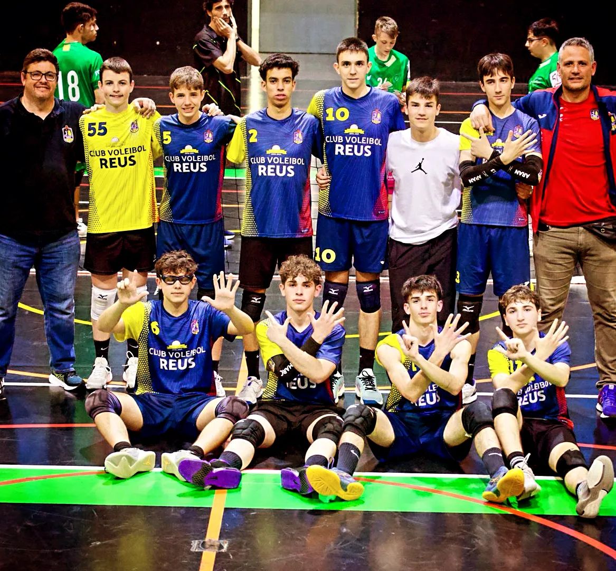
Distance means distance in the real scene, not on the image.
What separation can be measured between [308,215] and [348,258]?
1.44 ft

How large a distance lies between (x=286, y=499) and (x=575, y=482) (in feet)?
5.39

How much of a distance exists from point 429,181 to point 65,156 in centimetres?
265

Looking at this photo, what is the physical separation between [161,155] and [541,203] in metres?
2.89

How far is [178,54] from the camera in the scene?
19.9 metres

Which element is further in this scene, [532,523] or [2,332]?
[2,332]

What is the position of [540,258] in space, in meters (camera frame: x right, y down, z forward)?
(1.68, -0.20, 6.71)

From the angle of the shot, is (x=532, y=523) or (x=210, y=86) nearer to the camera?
(x=532, y=523)

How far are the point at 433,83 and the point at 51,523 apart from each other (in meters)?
3.93

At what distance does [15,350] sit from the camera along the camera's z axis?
7742 millimetres

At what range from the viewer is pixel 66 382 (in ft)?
22.7

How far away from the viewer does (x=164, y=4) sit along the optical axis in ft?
64.3

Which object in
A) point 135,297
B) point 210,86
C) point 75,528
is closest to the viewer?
point 75,528

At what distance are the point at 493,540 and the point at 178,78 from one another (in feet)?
12.6

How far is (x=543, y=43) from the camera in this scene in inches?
431

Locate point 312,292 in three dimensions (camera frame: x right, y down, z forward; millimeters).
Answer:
(30, 47, 5965)

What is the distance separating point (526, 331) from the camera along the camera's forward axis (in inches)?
225

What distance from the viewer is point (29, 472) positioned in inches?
220

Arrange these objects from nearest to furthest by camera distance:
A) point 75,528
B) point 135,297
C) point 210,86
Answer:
point 75,528, point 135,297, point 210,86

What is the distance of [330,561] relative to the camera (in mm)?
4625

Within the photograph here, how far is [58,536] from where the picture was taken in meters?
4.82

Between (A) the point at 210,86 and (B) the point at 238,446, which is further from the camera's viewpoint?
(A) the point at 210,86

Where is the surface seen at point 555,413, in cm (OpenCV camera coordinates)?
(154, 80, 580)
